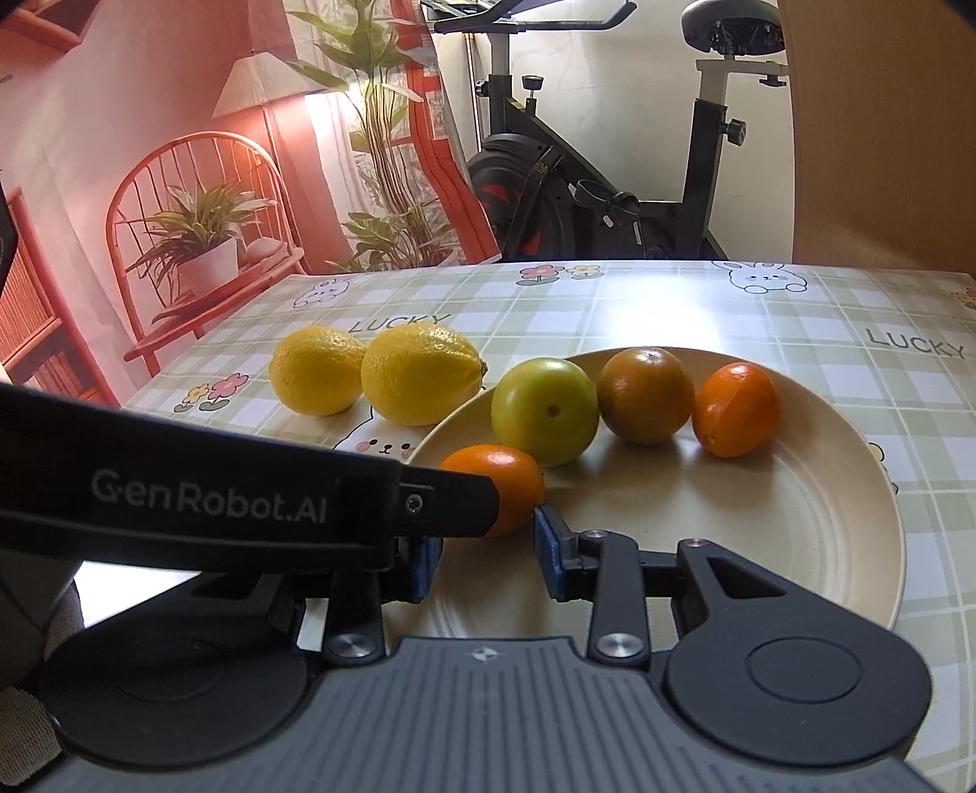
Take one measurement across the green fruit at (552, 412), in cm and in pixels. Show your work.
Real span ~ 4.4 cm
Opposite edges: (499, 382), (595, 436)
Span in pixels = sqrt((595 - 499)**2 + (436 - 382)**2) = 110 px
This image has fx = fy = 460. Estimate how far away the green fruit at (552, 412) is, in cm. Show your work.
Depth = focal length * real span / span in pixels = 460 * 4.4 / 110 = 18.4 cm
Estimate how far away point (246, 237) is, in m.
0.796
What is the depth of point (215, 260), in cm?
76.0
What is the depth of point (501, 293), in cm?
37.1
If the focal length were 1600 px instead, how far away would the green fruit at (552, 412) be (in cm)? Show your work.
Depth = focal length * real span / span in pixels = 1600 * 4.4 / 110 = 64.0 cm
